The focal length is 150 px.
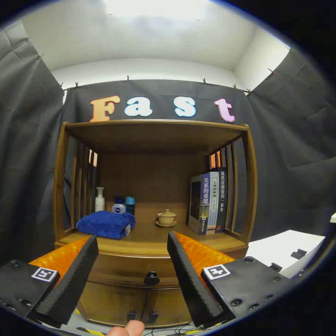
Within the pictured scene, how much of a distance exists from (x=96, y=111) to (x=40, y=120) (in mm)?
556

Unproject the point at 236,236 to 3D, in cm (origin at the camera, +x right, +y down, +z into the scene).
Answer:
(26.5, 27.3, 46.3)

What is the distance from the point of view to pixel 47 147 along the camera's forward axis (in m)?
0.995

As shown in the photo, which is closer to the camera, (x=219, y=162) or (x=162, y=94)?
(x=219, y=162)

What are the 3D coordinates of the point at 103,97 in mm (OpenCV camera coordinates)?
(-617, -855, 1320)

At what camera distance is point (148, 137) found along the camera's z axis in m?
0.563

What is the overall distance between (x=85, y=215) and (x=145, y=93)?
4.465 feet

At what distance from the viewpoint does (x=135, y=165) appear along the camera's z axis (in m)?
0.788

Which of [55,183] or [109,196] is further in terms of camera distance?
[109,196]

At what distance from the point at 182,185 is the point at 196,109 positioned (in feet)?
3.089

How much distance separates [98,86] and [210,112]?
122.9 centimetres

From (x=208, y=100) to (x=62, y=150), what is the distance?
4.749 ft

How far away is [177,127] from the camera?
0.482 m

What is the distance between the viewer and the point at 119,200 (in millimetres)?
687

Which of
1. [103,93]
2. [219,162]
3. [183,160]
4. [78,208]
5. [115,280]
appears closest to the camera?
[115,280]

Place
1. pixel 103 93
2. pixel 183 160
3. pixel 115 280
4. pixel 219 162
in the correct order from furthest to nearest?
pixel 103 93 > pixel 183 160 > pixel 219 162 > pixel 115 280

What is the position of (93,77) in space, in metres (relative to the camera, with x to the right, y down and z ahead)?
(-0.827, -1.312, 1.405)

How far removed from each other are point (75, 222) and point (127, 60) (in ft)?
7.213

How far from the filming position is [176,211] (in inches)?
30.23

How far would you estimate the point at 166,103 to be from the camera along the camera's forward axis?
1.339m

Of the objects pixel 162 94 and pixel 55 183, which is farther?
pixel 162 94

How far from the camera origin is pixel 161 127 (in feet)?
1.595

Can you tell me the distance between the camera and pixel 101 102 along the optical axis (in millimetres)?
1305
